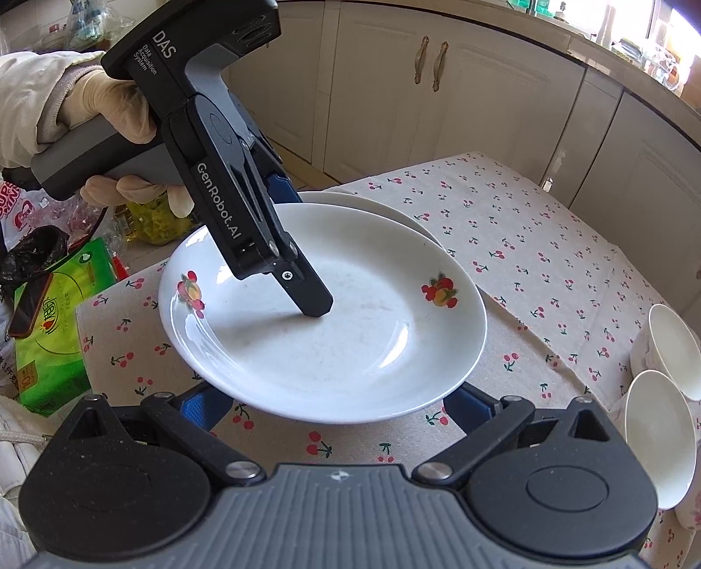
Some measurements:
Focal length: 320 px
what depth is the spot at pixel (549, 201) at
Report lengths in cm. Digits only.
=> 38.8
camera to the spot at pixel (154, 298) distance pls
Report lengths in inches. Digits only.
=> 8.9
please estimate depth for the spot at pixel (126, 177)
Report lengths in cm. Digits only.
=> 14.8
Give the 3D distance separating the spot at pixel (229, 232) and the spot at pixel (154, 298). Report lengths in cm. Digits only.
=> 15.2
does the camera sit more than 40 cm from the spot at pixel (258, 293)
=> nope
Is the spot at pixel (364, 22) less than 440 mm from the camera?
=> nope
